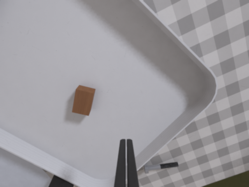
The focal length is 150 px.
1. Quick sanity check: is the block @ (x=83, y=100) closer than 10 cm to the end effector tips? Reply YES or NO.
YES
